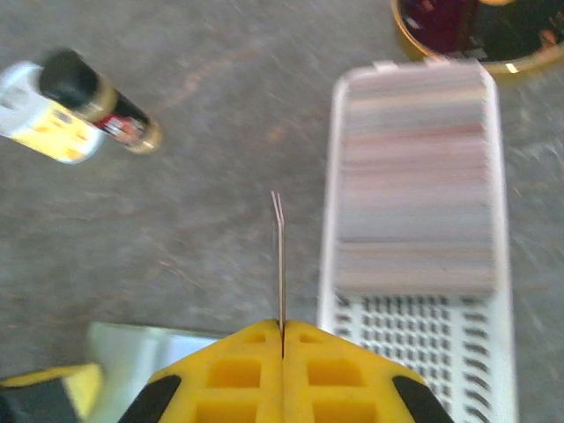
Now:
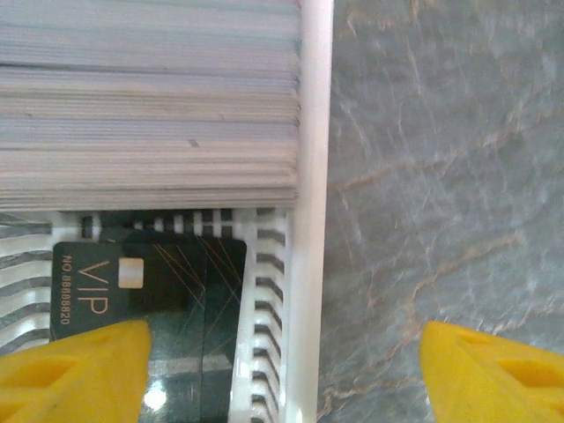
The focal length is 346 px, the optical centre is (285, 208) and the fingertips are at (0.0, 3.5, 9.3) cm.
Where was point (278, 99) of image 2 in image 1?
[482, 250]
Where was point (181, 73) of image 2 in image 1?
[437, 240]
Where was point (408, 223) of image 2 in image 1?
out of view
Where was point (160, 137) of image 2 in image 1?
[430, 266]
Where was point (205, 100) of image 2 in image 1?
[448, 251]
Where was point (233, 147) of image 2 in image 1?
[462, 271]
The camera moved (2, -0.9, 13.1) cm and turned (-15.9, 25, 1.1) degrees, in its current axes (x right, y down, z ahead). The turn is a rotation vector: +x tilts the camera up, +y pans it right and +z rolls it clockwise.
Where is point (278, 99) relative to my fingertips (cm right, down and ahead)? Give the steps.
Same point in image 1: (482, 250)
Lens distortion: small
Without the rotation = (482, 250) rotated by (15.9, -25, -1.1) degrees = (313, 151)
Parallax in y = 151 - 99 = 52 px
Pixels from centre = 151 - 208 = -57 px
Depth = (focal length × move down - pixels from centre × move ahead) / parallax = (346 × (-0.9) - (-57) × 13.1) / 52 = (-311.4 - (-746.7)) / 52 = 435.3 / 52 = 8.4 cm
Right of the camera = (x - centre x) × depth / focal length = (278 - 285) × 8.4 / 346 = -0.2 cm
Down from the camera = (y - centre y) × depth / focal length = (99 - 208) × 8.4 / 346 = -2.6 cm
Offset = (right, down, depth) - fingertips = (-0.2, -2.6, 8.4) - (0.0, 3.5, 9.3) = (-0.2, -6.1, -0.9) cm
If I closed now, would that point be between the fingertips? no
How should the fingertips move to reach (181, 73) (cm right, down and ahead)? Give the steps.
Same point in image 1: (437, 240)
Lens distortion: small
Without the rotation = (437, 240) rotated by (15.9, -25, -1.1) degrees = (277, 142)
Parallax in x = 277 - 181 = 96 px
Pixels from centre = 277 - 285 = -8 px
Depth = (focal length × move right - pixels from centre × move ahead) / parallax = (346 × 2 - (-8) × 13.1) / 96 = (692 - (-104.8)) / 96 = 796.8 / 96 = 8.3 cm
Right of the camera = (x - centre x) × depth / focal length = (181 - 285) × 8.3 / 346 = -2.5 cm
Down from the camera = (y - centre y) × depth / focal length = (73 - 208) × 8.3 / 346 = -3.2 cm
Offset = (right, down, depth) - fingertips = (-2.5, -3.2, 8.3) - (0.0, 3.5, 9.3) = (-2.5, -6.7, -1.0) cm
If I closed now, would that point be between the fingertips? no
